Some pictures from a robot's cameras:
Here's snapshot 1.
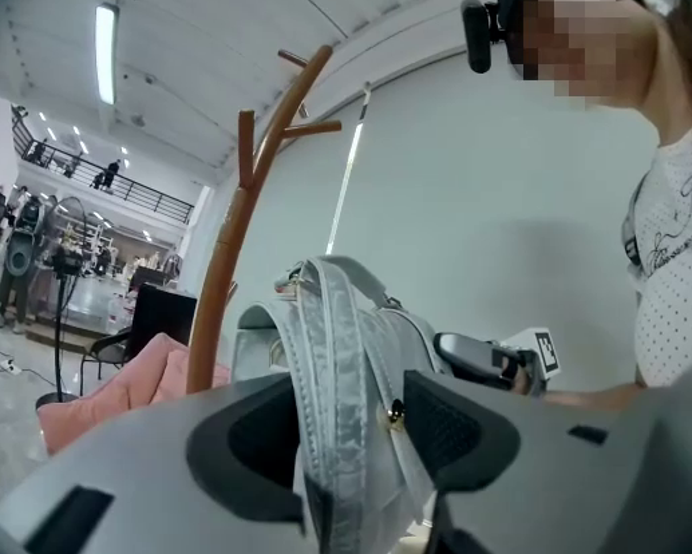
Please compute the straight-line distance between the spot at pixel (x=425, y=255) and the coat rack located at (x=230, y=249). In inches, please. 20.2 in
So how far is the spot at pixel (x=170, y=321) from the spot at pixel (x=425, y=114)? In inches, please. 73.2 in
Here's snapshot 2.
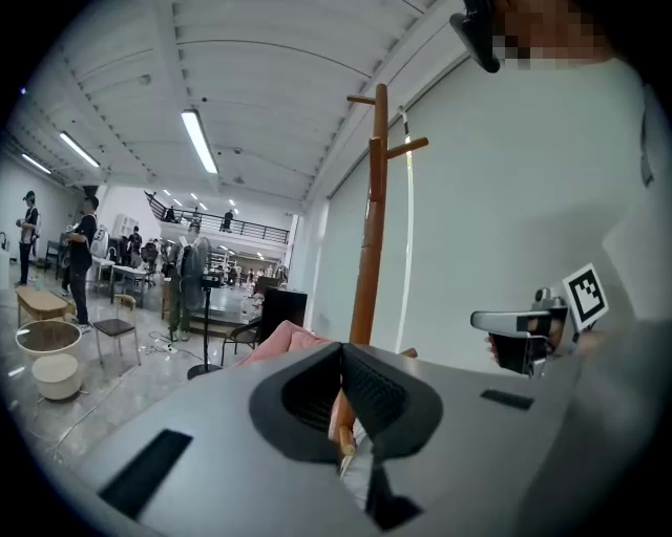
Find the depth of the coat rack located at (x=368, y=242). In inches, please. 9.2 in
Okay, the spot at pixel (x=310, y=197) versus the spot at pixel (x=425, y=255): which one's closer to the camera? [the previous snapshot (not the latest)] the spot at pixel (x=425, y=255)
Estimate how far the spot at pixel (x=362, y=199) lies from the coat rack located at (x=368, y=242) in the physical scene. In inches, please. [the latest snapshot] 52.3 in
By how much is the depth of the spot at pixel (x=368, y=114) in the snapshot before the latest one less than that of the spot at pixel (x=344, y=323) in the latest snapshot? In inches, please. 13.2 in
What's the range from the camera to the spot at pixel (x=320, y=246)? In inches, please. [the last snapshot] 95.9 in
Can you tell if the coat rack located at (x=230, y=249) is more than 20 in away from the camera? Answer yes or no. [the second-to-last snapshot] no
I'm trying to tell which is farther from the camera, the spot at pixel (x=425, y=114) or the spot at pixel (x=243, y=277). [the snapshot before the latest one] the spot at pixel (x=243, y=277)
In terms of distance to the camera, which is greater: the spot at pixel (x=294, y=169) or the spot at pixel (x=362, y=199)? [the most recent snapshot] the spot at pixel (x=294, y=169)
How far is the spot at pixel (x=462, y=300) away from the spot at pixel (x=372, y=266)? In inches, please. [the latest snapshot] 19.5 in
